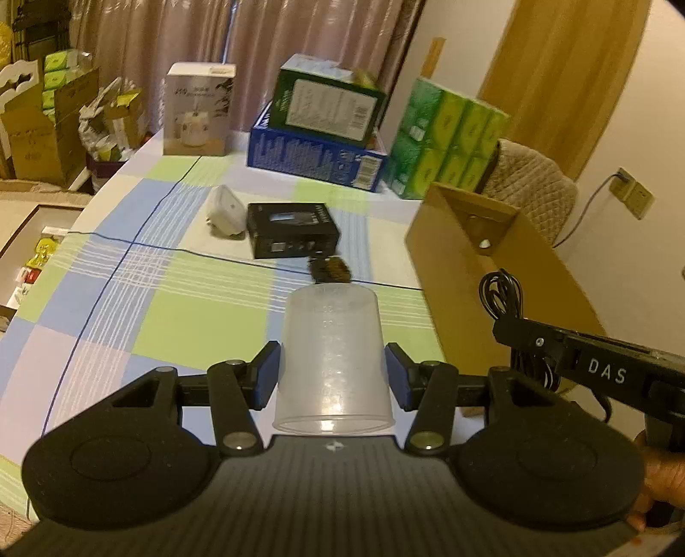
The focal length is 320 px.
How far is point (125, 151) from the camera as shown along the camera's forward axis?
0.92m

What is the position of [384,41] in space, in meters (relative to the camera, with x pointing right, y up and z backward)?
(0.233, 1.054, -1.174)

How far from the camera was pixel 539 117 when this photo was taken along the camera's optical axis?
27.52 inches

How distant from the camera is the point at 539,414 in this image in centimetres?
6.0

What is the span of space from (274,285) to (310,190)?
26.0 cm

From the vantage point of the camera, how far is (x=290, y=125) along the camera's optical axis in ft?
1.84

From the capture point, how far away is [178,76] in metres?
0.46

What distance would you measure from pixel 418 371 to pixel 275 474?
68 mm

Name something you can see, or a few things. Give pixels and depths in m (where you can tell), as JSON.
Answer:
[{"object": "clear plastic cup", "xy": [332, 364]}, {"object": "table", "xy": [193, 317], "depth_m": 0.347}, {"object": "cardboard box", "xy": [453, 264], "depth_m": 0.402}, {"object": "black box", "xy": [293, 232], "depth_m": 0.438}, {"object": "white adapter", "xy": [225, 212], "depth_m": 0.425}]

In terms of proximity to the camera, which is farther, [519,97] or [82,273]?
[519,97]

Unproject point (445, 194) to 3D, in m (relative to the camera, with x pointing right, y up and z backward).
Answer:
(0.185, 0.128, -0.498)

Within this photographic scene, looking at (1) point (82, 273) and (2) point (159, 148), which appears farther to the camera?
(2) point (159, 148)

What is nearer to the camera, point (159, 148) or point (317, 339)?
point (317, 339)

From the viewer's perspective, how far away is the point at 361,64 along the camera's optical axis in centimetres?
128.9

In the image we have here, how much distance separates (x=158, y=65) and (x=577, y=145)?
1841 millimetres

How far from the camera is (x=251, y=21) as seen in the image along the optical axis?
3.640ft

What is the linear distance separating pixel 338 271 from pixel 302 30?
1.38 meters

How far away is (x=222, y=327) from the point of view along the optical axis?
0.35 metres
